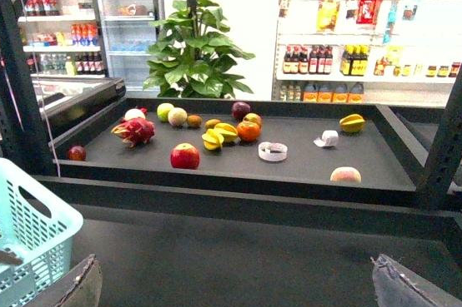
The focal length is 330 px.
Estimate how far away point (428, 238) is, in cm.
74.8
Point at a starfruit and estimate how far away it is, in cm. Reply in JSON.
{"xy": [351, 124], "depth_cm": 132.0}
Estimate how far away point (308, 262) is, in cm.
70.3
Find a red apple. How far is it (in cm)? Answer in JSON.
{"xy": [184, 155], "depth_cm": 108.1}
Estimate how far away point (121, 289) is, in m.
0.662
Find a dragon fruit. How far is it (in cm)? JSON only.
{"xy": [134, 131], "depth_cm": 127.7}
